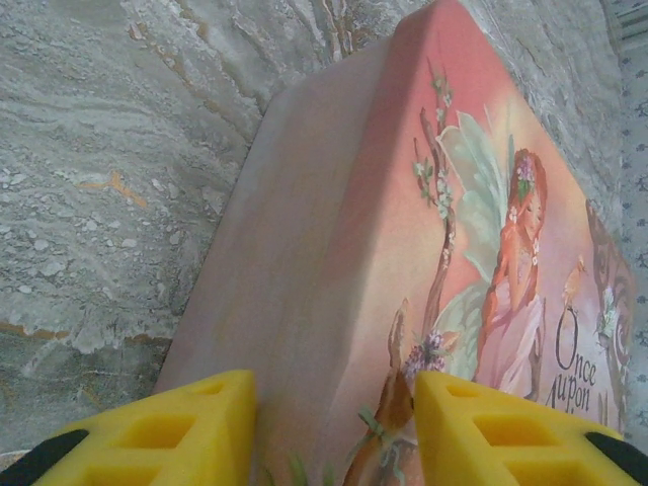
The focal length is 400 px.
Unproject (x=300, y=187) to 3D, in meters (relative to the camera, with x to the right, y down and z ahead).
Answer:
(-0.007, -0.017, 0.123)

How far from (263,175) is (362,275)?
0.069 metres

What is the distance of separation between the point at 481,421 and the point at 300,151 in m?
0.095

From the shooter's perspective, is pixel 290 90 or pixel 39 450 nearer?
pixel 39 450

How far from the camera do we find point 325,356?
8.8 cm

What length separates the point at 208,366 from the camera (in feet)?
0.387

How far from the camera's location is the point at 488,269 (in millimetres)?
123

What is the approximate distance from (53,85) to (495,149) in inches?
5.46

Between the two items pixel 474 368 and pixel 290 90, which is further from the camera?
pixel 290 90

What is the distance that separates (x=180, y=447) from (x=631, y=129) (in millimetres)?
743

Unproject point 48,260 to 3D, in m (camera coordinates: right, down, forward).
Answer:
(-0.082, 0.005, 0.118)

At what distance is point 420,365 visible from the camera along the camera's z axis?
101 mm

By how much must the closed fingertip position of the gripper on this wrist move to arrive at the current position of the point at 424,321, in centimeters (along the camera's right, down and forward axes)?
(2.5, -1.4, 0.9)

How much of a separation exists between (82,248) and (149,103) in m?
0.053

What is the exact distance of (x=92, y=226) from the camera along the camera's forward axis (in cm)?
12.6

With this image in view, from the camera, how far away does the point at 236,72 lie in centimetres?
15.8

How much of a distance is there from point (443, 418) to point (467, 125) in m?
0.085

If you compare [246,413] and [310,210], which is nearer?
[246,413]

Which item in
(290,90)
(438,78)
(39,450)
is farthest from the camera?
(290,90)

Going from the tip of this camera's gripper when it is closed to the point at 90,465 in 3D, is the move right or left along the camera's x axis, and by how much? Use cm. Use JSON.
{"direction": "left", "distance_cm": 3.5}

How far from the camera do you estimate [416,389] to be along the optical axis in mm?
89

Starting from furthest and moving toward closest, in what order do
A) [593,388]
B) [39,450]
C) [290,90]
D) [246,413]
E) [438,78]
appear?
[593,388], [290,90], [438,78], [246,413], [39,450]

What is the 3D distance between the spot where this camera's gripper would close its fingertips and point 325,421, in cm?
1.2

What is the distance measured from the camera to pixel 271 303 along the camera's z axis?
0.358ft

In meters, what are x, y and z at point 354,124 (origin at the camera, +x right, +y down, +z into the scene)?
(0.010, -0.035, 0.115)

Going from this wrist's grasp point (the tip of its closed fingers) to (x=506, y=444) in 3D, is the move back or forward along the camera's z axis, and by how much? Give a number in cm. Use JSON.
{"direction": "back", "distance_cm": 2.1}

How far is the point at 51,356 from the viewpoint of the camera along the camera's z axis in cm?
11.9
